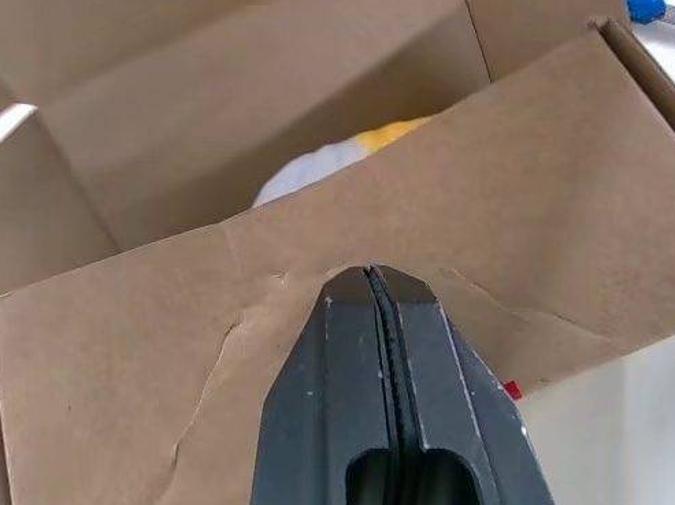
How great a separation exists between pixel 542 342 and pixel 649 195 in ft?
0.111

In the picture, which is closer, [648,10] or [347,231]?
[347,231]

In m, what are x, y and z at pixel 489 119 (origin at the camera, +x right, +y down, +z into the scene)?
(0.032, -0.028, 0.112)

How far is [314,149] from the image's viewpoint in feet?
0.727

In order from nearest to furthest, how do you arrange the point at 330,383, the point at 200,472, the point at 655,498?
the point at 330,383
the point at 200,472
the point at 655,498

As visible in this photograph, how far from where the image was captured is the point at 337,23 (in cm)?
19.8

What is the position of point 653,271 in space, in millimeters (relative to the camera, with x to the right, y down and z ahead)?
(57, 3, 96)

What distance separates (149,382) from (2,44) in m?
0.135

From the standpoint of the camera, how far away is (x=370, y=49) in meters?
0.205

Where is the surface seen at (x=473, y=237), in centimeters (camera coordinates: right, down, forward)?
(2.6, -0.3, 10.5)

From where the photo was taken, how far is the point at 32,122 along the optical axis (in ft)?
0.624

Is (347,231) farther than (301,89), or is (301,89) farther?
(301,89)

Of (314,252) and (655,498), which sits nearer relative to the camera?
(314,252)

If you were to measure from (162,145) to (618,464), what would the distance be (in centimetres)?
18.7

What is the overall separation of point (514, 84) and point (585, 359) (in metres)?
0.058

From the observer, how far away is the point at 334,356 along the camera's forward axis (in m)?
0.067

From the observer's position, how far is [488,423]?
2.43 inches

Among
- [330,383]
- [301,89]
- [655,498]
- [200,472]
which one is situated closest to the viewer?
[330,383]

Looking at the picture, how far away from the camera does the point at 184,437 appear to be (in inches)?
3.83

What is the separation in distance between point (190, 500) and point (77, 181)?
149mm

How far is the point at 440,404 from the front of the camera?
2.46 inches

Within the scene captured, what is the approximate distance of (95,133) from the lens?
7.77 inches

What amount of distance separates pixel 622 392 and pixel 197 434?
0.126m
